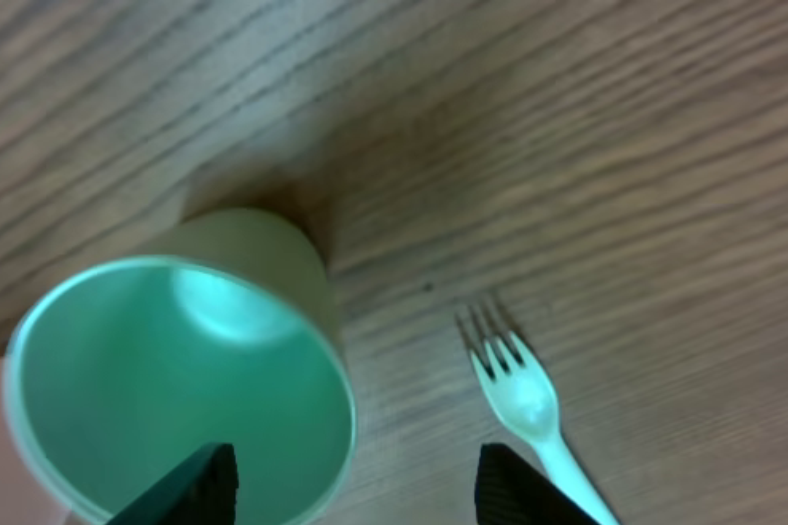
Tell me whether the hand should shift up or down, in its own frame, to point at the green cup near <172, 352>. down
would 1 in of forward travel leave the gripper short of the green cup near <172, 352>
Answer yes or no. Yes
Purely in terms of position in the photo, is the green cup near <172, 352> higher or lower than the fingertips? Higher
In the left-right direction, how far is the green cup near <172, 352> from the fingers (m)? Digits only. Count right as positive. -0.059
